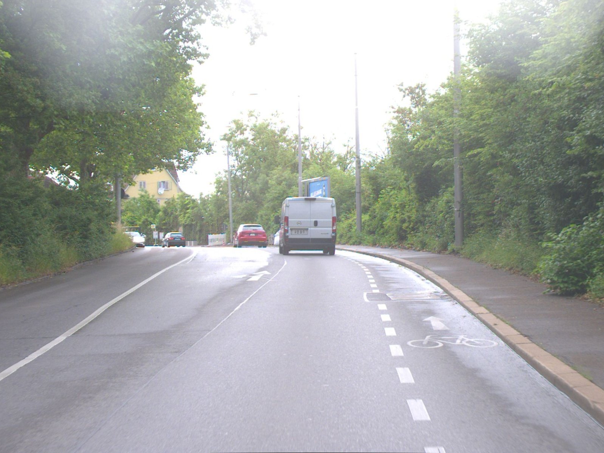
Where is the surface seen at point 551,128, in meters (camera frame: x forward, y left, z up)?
(22.66, -4.38, 1.71)

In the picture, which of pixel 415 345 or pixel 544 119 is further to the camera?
pixel 544 119

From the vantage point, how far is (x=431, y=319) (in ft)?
56.4

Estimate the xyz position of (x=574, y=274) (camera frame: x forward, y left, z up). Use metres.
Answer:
(19.47, -4.10, -0.72)

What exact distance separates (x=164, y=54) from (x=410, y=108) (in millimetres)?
22485

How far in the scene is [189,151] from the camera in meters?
56.9

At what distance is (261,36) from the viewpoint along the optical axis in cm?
4868

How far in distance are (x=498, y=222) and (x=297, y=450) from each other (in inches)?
1141

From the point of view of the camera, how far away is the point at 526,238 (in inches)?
1230

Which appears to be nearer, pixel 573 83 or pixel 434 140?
pixel 573 83

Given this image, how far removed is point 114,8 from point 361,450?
2988 cm

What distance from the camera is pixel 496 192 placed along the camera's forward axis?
37263mm

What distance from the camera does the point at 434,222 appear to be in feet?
167

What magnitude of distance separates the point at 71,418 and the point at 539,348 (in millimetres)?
5427

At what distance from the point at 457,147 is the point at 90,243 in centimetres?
1328

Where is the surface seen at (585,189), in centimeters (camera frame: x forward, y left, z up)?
(2361, -519, 68)

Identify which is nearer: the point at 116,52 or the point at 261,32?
the point at 116,52

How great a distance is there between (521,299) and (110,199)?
1167 inches

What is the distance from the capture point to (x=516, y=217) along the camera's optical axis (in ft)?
112

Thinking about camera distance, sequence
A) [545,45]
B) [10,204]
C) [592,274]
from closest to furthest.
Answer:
[592,274] → [545,45] → [10,204]

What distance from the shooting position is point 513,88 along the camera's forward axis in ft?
86.8

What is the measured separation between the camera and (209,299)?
2184cm

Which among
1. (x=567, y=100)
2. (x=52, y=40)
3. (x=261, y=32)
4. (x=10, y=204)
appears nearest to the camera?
(x=567, y=100)
